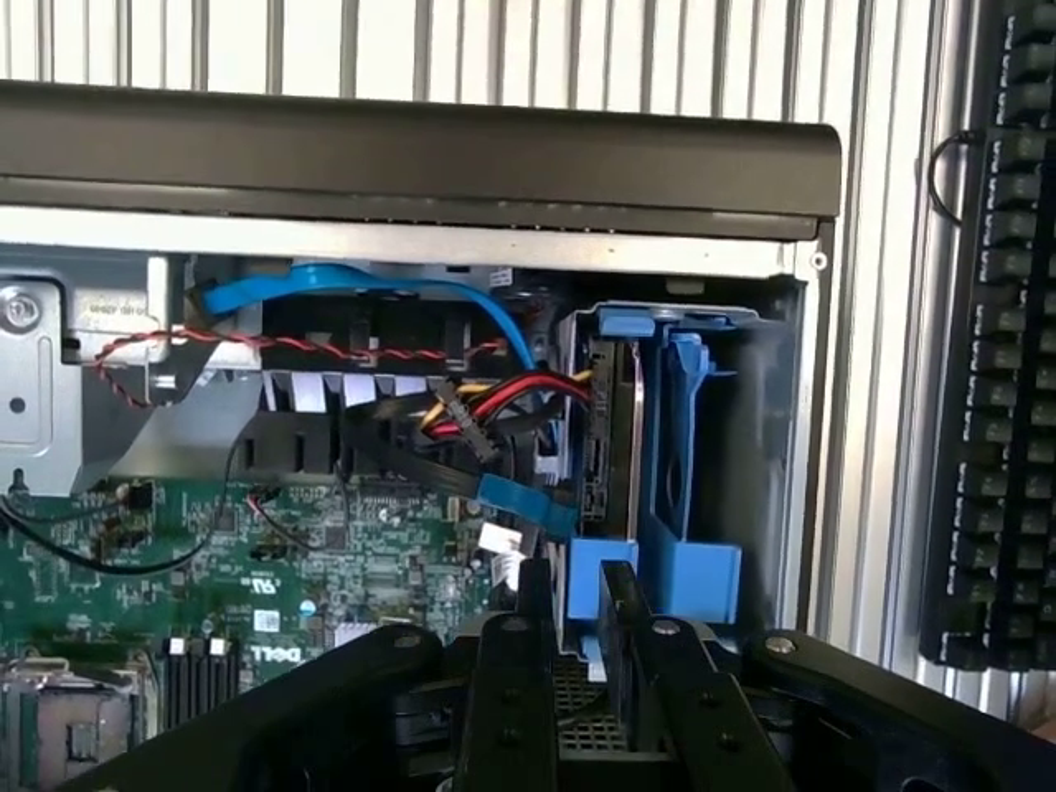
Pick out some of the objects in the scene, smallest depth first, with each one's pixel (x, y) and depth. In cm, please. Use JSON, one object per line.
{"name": "black keyboard", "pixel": [990, 583], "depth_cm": 34.0}
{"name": "green motherboard", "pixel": [386, 551], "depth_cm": 34.4}

